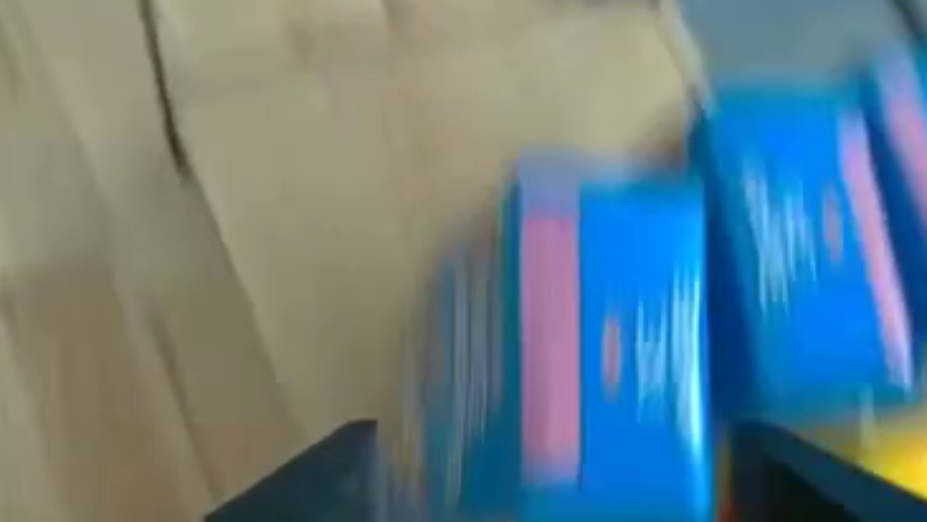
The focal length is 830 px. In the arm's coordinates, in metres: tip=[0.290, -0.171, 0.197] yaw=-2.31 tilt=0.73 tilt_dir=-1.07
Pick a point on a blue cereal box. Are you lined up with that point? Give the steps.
Blue cereal box: pixel (555, 416)
Spot straight below the gripper: (470, 497)
Gap right in the picture: about 0.013 m
Gap up in the picture: about 0.013 m
Picture right, in the arm's axes = (cos(yaw), sin(yaw)) = (cos(-2.31), sin(-2.31)) = (-0.674, -0.739)
Picture up, in the arm's axes = (-sin(yaw), cos(yaw)) = (0.739, -0.674)
Move = gap right * picture right + gap up * picture up = 0.013 * (-0.674, -0.739) + 0.013 * (0.739, -0.674) = (0.001, -0.018) m
Target = tip + move = (0.290, -0.171) + (0.001, -0.018) = (0.291, -0.189) m
Distance to move = sqrt(0.001^2 + (-0.018)^2) = 0.018 m
Lined up (within 0.02 m)? 0.018 < 0.02, so yes
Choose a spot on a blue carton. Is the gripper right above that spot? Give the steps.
Blue carton: pixel (809, 307)
Spot straight below the gripper: (470, 497)
Gap right in the picture: about 0.069 m
Gap up in the picture: about 0.039 m
Picture right, in the arm's axes = (cos(yaw), sin(yaw)) = (cos(-2.31), sin(-2.31)) = (-0.674, -0.739)
Picture up, in the arm's axes = (-sin(yaw), cos(yaw)) = (0.739, -0.674)
Move = gap right * picture right + gap up * picture up = 0.069 * (-0.674, -0.739) + 0.039 * (0.739, -0.674) = (-0.018, -0.077) m
Target = tip + move = (0.290, -0.171) + (-0.018, -0.077) = (0.272, -0.248) m
Distance to move = sqrt((-0.018)^2 + (-0.077)^2) = 0.079 m
Lined up (within 0.02 m)? 0.079 >= 0.02, so no
